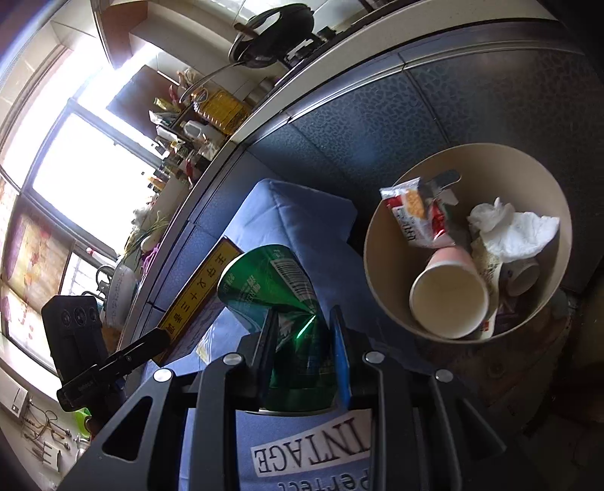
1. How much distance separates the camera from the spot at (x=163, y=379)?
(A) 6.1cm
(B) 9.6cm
A
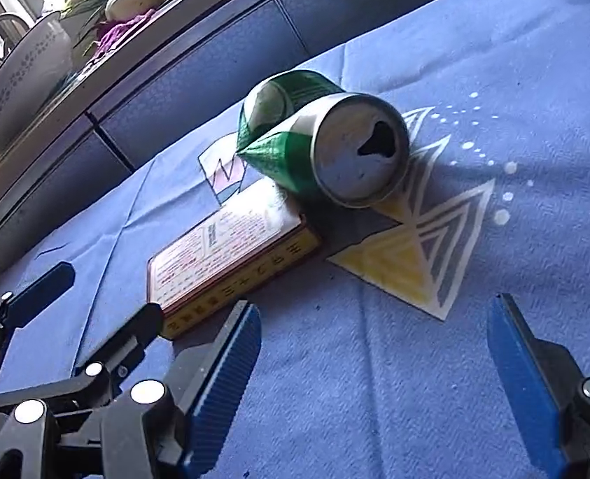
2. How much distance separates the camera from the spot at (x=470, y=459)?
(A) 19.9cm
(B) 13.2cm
B
